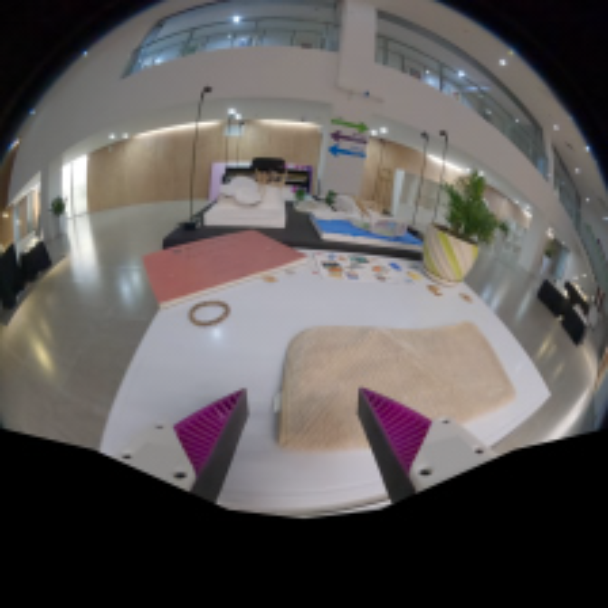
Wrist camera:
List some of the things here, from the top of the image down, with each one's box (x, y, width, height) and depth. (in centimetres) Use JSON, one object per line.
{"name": "green potted plant", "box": [423, 171, 85, 114], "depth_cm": 53.6}
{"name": "blue folded cloth", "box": [315, 217, 108, 27], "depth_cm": 90.1}
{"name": "striped plant pot", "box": [423, 225, 55, 60], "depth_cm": 55.1}
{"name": "pink board", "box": [144, 231, 163, 76], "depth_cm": 47.4}
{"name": "beige knitted cloth", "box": [280, 323, 236, 128], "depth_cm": 30.0}

